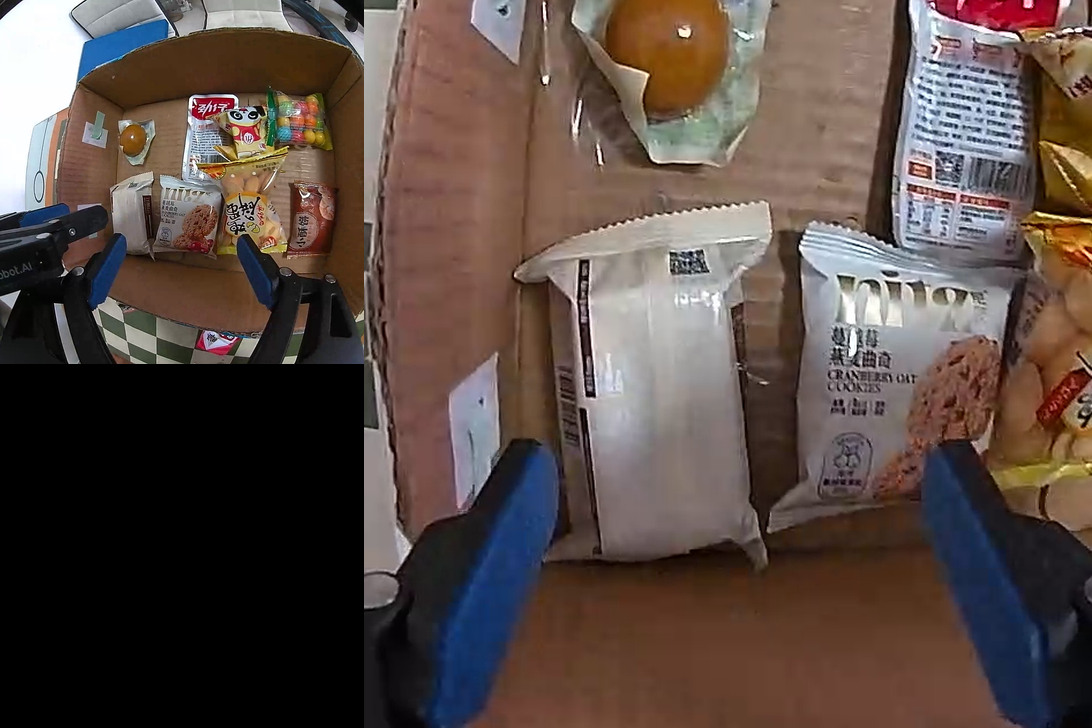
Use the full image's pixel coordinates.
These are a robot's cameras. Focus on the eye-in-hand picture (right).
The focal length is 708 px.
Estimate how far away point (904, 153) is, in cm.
21.9
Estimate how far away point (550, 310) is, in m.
0.208
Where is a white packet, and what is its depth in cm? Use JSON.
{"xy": [655, 390], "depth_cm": 19.4}
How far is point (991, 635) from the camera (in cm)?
8.1
